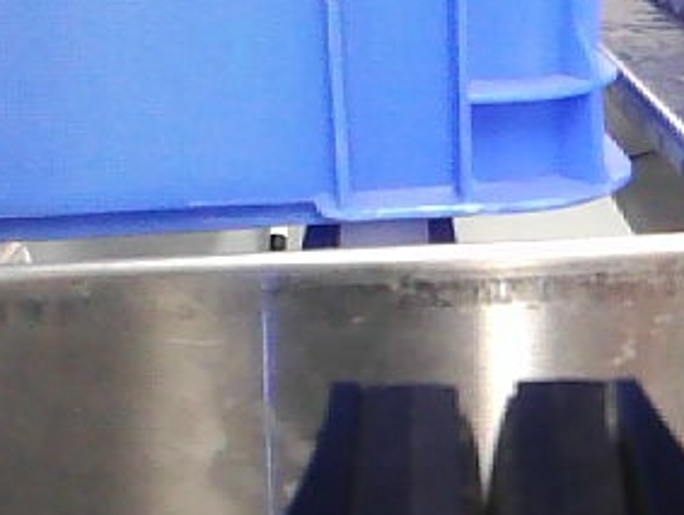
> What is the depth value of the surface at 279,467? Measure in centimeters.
25.2 cm
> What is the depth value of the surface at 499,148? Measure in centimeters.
24.3 cm
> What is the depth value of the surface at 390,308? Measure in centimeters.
21.5 cm
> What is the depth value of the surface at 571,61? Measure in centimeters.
23.9 cm
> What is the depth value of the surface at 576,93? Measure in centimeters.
23.6 cm
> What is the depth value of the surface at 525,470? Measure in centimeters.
9.8 cm
